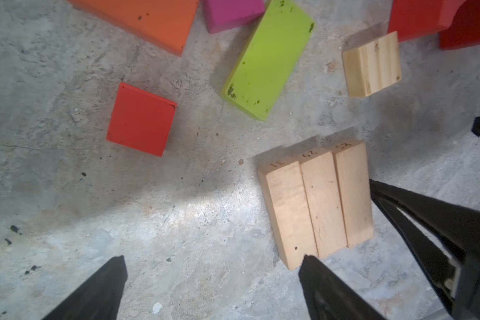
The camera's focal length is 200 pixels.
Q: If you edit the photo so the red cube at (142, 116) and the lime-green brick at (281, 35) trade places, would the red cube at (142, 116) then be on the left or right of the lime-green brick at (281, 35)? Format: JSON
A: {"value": "right"}
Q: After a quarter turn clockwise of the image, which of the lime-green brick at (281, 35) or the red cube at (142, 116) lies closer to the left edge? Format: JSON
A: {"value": "the red cube"}
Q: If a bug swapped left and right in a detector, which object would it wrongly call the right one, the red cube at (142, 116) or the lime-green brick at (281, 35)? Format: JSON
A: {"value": "the red cube"}
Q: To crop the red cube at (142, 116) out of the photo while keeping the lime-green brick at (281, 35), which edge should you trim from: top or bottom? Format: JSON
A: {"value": "bottom"}
